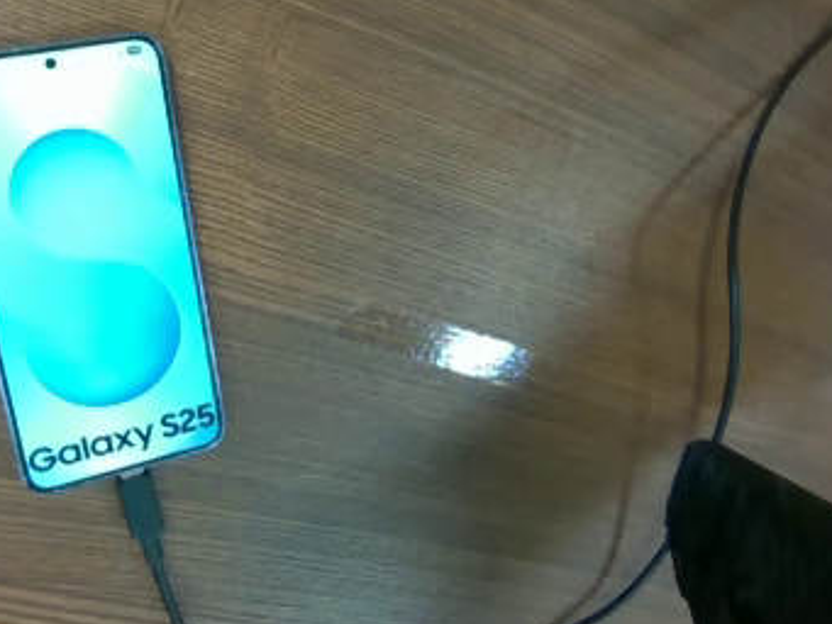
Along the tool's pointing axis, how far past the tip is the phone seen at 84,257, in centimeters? 15.1 cm.
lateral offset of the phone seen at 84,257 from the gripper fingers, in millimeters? Left: 70 mm.
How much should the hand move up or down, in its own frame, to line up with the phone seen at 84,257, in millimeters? Down: 58 mm.
